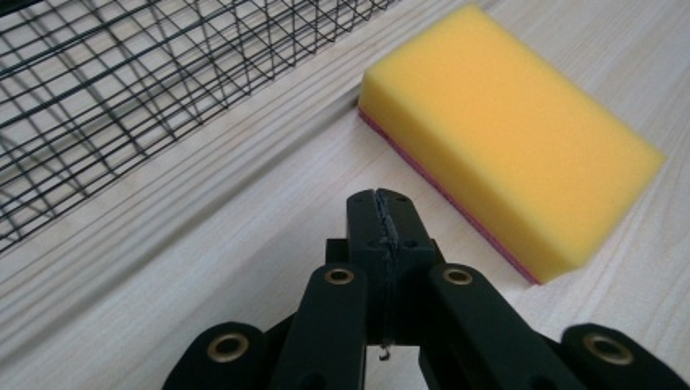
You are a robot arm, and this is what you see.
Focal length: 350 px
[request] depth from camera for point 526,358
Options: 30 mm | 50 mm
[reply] 50 mm
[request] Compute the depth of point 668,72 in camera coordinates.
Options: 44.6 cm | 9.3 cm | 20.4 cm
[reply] 20.4 cm
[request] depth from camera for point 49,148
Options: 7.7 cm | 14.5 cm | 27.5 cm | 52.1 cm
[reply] 14.5 cm
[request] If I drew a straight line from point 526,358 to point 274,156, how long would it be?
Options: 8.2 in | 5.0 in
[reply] 5.0 in
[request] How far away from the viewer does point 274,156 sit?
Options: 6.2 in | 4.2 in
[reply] 6.2 in
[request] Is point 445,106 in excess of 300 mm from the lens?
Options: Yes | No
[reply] No
